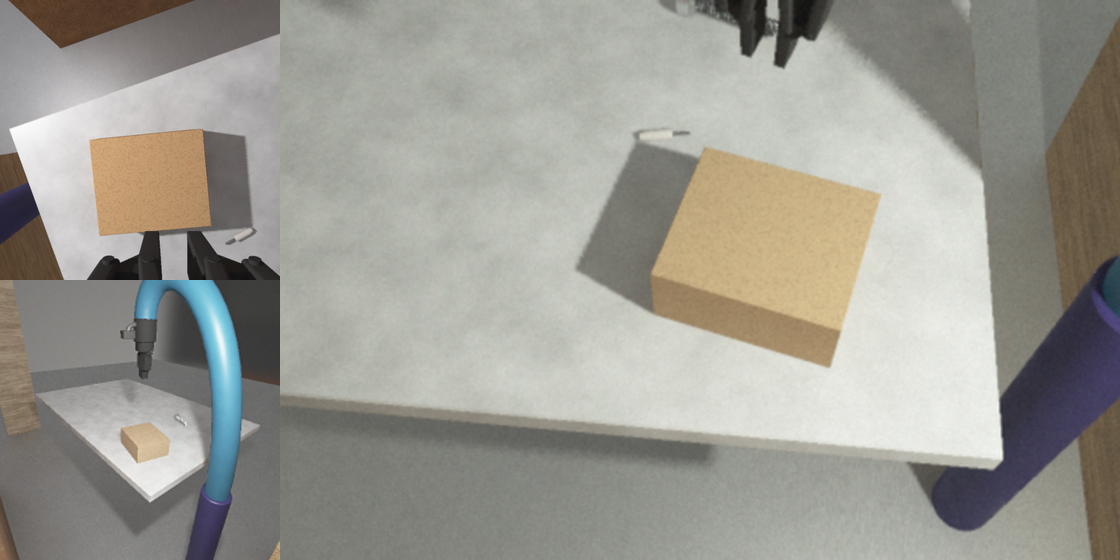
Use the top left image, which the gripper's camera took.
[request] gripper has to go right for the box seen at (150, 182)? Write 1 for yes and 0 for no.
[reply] 0
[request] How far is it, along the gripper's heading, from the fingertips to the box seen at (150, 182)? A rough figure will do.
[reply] 22 centimetres in the pointing direction.
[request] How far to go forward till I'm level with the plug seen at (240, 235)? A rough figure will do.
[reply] Around 29 centimetres forward.
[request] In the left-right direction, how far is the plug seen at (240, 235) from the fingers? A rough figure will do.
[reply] Approximately 14 centimetres right.
